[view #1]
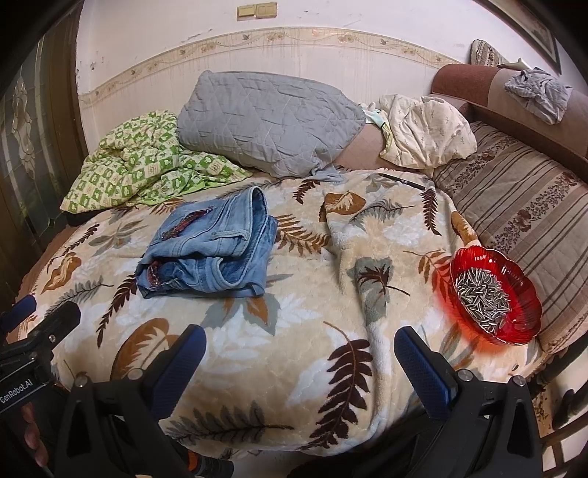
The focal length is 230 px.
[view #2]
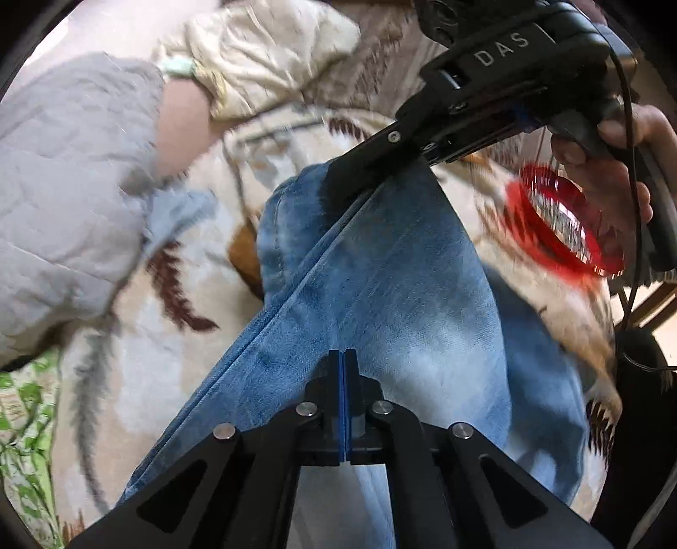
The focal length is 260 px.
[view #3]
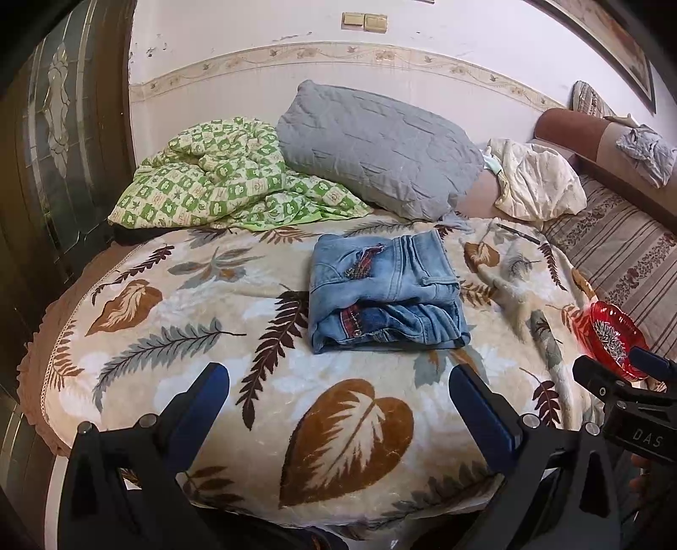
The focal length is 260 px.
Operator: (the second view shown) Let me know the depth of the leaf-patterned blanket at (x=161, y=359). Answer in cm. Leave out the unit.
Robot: 17.8
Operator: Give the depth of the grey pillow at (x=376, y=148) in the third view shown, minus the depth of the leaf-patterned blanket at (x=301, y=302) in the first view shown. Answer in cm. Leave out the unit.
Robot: 28.6
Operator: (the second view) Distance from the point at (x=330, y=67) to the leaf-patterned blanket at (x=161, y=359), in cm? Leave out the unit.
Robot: 57.2
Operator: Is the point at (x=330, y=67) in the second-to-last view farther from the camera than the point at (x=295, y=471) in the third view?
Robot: yes
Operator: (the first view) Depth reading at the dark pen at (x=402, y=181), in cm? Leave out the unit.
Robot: 61.8
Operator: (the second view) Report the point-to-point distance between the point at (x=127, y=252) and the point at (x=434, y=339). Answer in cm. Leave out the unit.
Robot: 27.2
